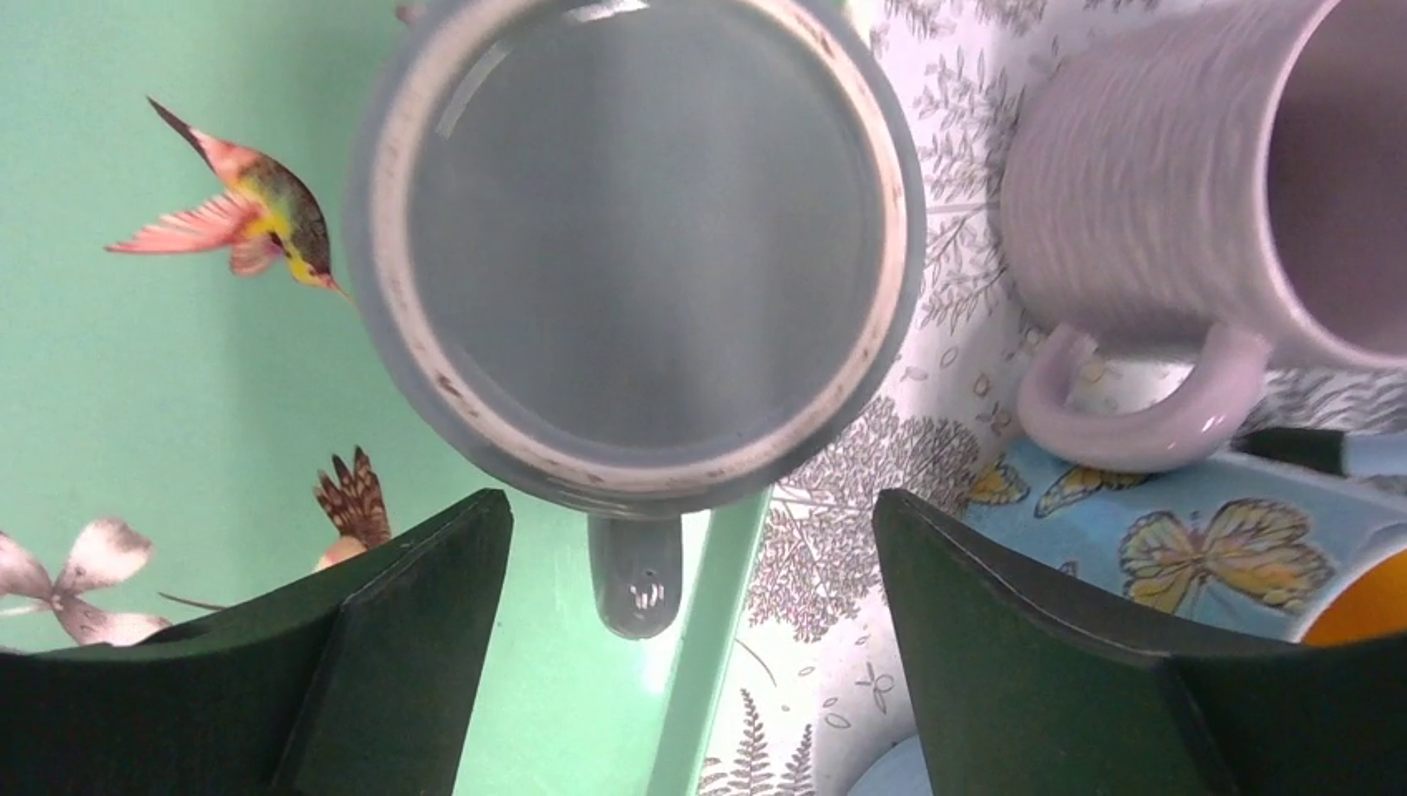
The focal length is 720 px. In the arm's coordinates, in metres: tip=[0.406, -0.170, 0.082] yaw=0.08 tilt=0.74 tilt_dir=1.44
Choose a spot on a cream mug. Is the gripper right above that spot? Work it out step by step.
Cream mug: at (1203, 183)
Going straight down, the gripper lands at: (696, 495)
Gap right in the image ≈ 0.111 m
Gap up in the image ≈ 0.066 m
Image right, in the arm's axes = (cos(yaw), sin(yaw)) = (cos(0.08), sin(0.08)) = (0.997, 0.080)
Image up, in the arm's axes = (-sin(yaw), cos(yaw)) = (-0.080, 0.997)
Move = gap right × image right + gap up × image up = 0.111 × (0.997, 0.080) + 0.066 × (-0.080, 0.997) = (0.105, 0.075) m
New position = tip + move = (0.406, -0.170) + (0.105, 0.075) = (0.511, -0.095) m
Distance to move = √(0.105² + 0.075²) = 0.129 m
Lined up (within 0.02 m)? 0.129 ≥ 0.02, so no
